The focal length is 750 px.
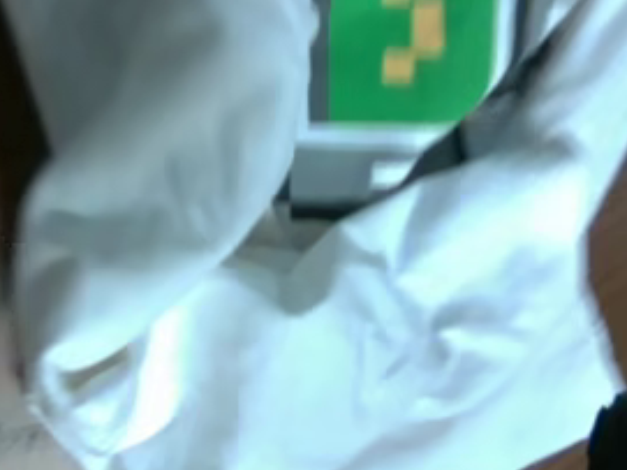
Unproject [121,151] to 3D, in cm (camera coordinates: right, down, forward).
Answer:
(-4.9, -2.1, 18.6)

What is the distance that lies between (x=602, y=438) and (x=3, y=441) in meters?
0.170

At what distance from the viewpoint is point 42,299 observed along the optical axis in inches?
7.59

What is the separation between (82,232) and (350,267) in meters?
0.083

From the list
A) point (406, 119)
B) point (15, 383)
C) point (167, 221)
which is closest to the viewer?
point (167, 221)

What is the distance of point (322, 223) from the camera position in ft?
0.773

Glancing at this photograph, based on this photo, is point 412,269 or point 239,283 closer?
point 239,283

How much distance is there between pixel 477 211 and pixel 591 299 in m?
0.082

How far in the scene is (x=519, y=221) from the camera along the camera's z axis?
0.837 ft

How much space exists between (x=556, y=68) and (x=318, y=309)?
13.6 cm

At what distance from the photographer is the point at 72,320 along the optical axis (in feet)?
0.627

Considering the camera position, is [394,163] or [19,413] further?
[394,163]

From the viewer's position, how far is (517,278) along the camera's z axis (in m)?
0.262

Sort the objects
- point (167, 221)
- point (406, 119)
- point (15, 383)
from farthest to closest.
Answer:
point (406, 119) > point (15, 383) > point (167, 221)

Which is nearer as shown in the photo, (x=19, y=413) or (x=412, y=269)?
(x=19, y=413)

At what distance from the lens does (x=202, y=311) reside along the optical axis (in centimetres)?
21.9

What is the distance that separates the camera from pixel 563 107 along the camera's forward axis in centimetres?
28.8

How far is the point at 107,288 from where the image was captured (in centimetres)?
19.0

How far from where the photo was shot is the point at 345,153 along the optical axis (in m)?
0.232

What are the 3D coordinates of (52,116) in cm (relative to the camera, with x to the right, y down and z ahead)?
(-7.3, -3.3, 20.1)

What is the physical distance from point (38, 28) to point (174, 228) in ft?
0.238

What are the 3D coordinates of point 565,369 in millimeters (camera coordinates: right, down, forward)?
(92, 49, 292)

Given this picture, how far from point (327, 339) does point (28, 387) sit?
0.290ft
